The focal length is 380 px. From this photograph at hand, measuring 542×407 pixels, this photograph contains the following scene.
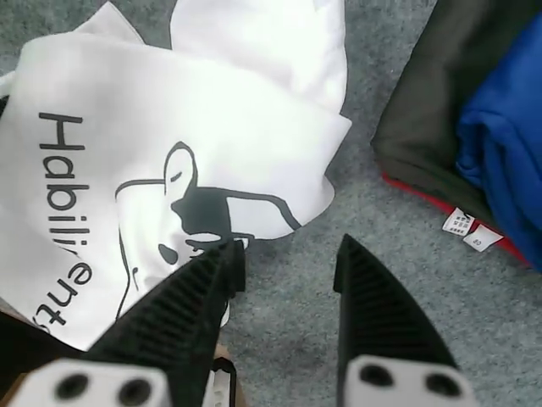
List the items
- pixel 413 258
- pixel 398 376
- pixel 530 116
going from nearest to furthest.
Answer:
1. pixel 398 376
2. pixel 530 116
3. pixel 413 258

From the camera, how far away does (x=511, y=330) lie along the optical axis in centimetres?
26.4

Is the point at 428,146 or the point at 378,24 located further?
the point at 378,24

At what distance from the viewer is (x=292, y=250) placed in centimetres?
24.1

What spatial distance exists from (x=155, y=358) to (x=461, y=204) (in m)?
0.161

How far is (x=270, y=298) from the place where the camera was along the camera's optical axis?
0.839 ft

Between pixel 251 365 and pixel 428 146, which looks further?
pixel 251 365

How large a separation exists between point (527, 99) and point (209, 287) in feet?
0.439

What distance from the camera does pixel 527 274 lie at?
246mm

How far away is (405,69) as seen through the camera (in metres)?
0.173

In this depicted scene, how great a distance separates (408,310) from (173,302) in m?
0.060

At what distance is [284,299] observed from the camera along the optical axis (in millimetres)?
256

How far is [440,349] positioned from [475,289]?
195mm

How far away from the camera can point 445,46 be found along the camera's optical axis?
161mm

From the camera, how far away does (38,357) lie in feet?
0.886

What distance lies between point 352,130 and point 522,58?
0.271 feet

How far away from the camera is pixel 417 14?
0.619 feet

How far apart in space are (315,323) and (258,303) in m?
0.042

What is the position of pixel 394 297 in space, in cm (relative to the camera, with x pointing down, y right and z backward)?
(2.6, 3.4, -10.3)

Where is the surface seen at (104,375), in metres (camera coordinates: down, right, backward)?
(0.034, -0.031, -0.075)

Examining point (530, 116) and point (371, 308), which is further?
point (530, 116)

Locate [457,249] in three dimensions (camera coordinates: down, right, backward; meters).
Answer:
(0.031, 0.119, -0.240)

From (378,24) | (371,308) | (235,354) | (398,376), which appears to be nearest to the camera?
(398,376)
